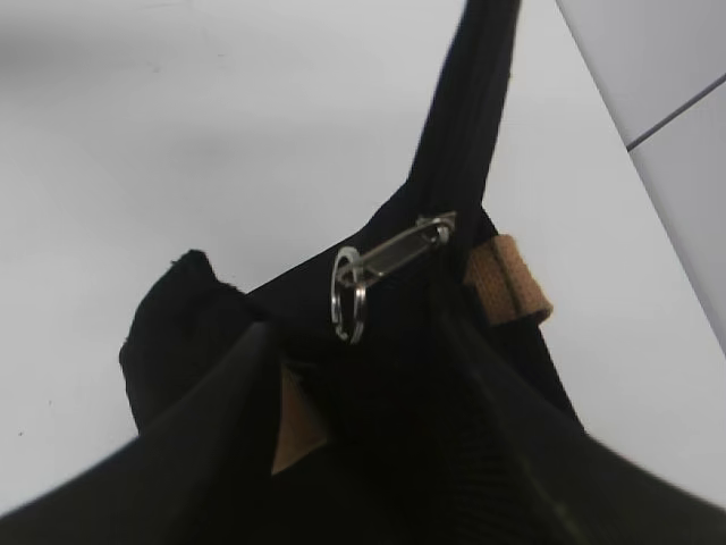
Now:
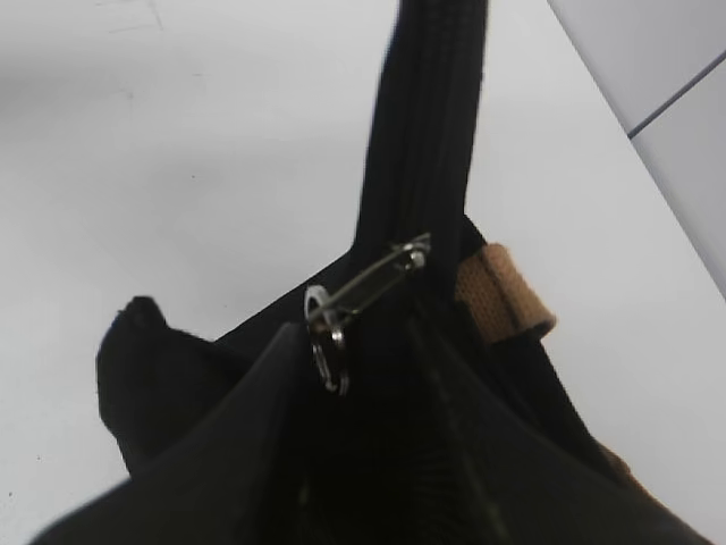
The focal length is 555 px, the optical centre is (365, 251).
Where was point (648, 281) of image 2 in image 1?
[634, 286]
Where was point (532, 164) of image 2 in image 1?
[534, 167]
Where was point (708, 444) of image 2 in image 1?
[677, 443]
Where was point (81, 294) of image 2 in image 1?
[99, 256]
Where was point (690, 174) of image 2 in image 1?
[682, 189]
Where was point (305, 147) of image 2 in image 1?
[320, 133]
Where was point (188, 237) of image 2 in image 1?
[204, 211]
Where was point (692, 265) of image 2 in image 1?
[677, 275]
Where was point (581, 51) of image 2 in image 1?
[589, 63]
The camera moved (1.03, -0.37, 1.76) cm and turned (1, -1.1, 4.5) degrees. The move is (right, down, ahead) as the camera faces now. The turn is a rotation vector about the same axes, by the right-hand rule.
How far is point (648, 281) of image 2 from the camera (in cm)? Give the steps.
Match in image 1: (634, 286)
Lens distortion: small
With the camera's turn undone = (634, 286) rotated by (-1, 1.1, -4.5) degrees = (650, 274)
Disparity in y = 274 - 281 = -7 px, too small to triangulate
Depth ≈ 39.3 cm
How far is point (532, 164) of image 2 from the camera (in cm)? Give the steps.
Match in image 1: (534, 167)
Lens distortion: small
With the camera's turn undone = (534, 167) rotated by (-1, 1.1, -4.5) degrees = (538, 163)
Disparity in x = 538 - 532 = 6 px, too small to triangulate
Depth ≈ 41.3 cm
